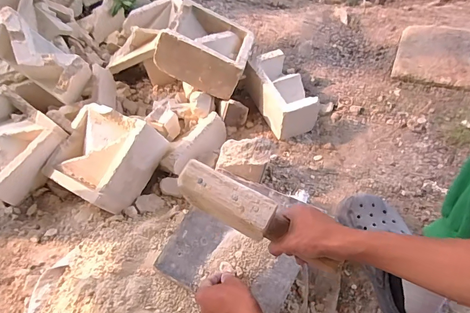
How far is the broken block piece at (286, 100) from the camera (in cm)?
86.8
